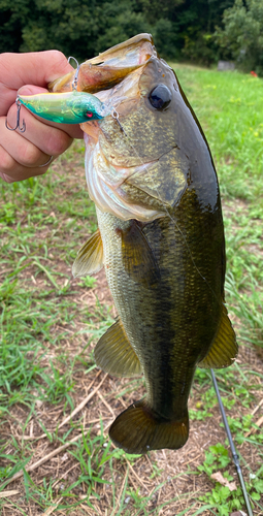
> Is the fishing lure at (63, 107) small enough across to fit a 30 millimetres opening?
yes
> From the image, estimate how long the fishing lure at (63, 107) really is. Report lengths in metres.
I'd put the fishing lure at (63, 107) at 0.063 metres.
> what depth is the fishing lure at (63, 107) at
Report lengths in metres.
That's 0.223 metres.
